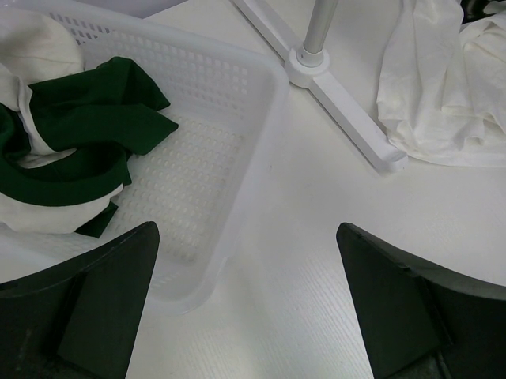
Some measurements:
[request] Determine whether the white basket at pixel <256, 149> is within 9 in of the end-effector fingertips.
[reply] Yes.
